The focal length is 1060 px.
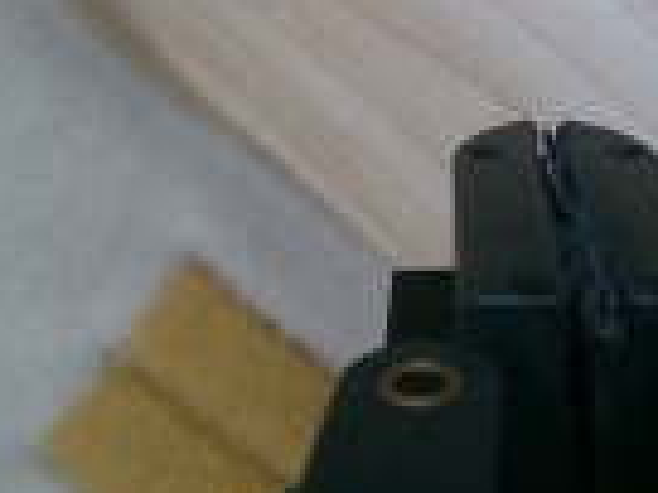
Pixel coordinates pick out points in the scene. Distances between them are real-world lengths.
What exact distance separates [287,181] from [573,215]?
0.097 meters

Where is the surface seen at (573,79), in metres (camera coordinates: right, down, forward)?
(0.043, -0.029, 0.179)

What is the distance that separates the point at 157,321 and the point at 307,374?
2.5 centimetres

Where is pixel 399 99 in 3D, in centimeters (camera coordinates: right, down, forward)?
(1.3, -2.6, 18.4)

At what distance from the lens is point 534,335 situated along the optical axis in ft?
0.253

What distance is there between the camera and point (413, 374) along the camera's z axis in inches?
2.88

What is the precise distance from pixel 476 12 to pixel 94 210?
0.243 ft

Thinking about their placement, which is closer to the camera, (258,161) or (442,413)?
(442,413)

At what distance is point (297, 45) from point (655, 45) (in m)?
0.064

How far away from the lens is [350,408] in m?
0.069

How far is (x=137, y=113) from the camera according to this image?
0.182 m

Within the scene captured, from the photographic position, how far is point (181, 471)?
16.8 cm

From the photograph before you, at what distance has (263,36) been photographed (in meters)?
0.192

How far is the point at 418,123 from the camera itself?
7.18 inches

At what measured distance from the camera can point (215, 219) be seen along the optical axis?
181 millimetres

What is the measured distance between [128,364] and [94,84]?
0.047 metres

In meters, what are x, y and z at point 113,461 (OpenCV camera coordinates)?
(-0.032, 0.033, 0.171)

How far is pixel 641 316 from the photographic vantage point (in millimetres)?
74

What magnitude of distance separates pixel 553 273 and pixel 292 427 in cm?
9.1
